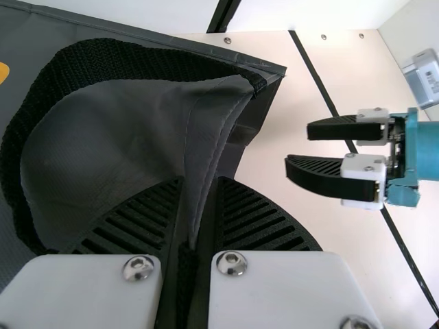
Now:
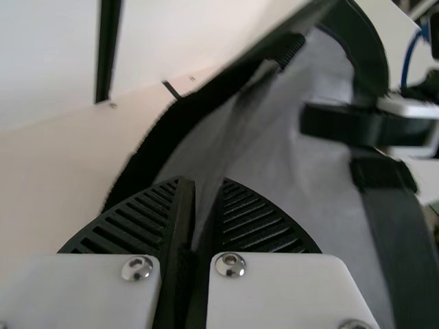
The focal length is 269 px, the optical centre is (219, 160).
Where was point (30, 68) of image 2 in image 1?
out of view
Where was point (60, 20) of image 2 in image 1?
out of view
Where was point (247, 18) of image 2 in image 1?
out of view
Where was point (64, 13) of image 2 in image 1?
out of view
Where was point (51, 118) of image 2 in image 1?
[155, 32]
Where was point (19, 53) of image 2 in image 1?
out of view
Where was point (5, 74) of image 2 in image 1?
out of view
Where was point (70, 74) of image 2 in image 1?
out of view
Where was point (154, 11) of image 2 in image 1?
out of view
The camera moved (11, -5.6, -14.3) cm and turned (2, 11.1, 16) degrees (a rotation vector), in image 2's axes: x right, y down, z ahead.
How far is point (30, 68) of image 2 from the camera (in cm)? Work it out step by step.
Same point in image 1: out of view, so can't triangulate
Depth by eye ≈ 40.8 cm
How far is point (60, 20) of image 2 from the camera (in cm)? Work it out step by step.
Same point in image 1: out of view, so can't triangulate
Depth by eye ≈ 37.9 cm
